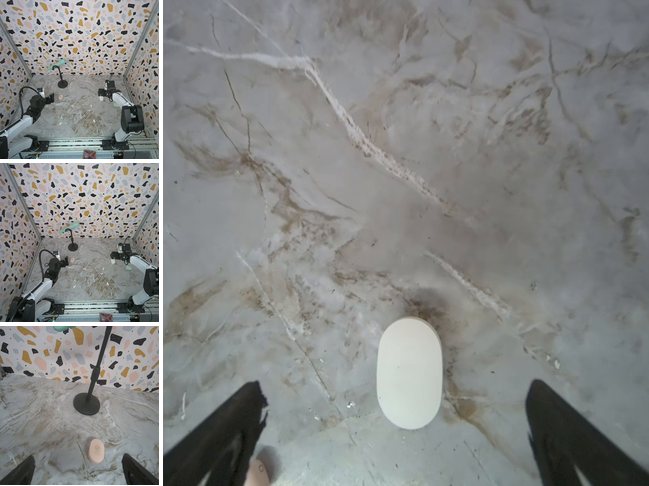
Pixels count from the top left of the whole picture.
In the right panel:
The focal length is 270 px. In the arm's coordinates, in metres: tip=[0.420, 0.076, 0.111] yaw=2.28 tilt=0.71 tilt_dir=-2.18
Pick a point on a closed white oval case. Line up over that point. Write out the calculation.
Closed white oval case: at (410, 375)
Where the gripper would land: (419, 355)
Gap right in the image ≈ -0.006 m
Gap up in the image ≈ -0.011 m
Image right, in the arm's axes = (cos(yaw), sin(yaw)) = (cos(2.28), sin(2.28)) = (-0.651, 0.759)
Image up, in the arm's axes = (-sin(yaw), cos(yaw)) = (-0.759, -0.651)
Move = gap right · image right + gap up · image up = -0.006 · (-0.651, 0.759) + (-0.011) · (-0.759, -0.651) = (0.012, 0.003) m
Target = tip + move = (0.420, 0.076) + (0.012, 0.003) = (0.432, 0.079) m
Length of the move = √(0.012² + 0.003²) = 0.012 m
Lined up to begin with (within 0.02 m)? 0.012 < 0.02, so yes
